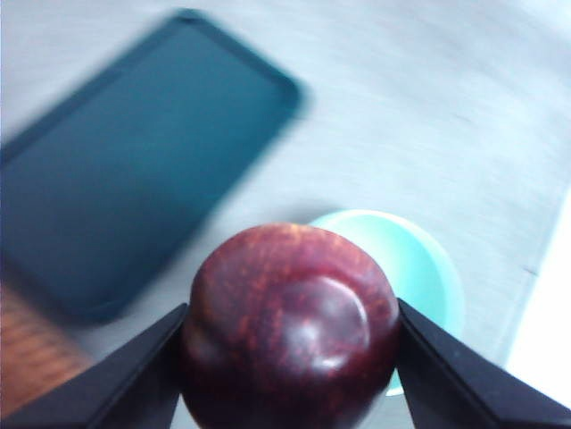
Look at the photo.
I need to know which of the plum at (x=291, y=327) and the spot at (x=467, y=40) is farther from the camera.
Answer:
The spot at (x=467, y=40) is the farther one.
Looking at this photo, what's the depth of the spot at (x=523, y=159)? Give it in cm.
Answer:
About 40.4 cm.
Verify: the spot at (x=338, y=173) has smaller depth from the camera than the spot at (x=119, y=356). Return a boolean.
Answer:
false
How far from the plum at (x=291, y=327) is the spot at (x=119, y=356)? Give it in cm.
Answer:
roughly 3.9 cm
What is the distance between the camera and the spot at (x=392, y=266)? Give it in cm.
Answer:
Estimated at 32.1 cm.
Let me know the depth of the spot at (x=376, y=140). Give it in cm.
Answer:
I'd estimate 38.4 cm.
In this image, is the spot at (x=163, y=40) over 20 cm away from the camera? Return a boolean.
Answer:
true
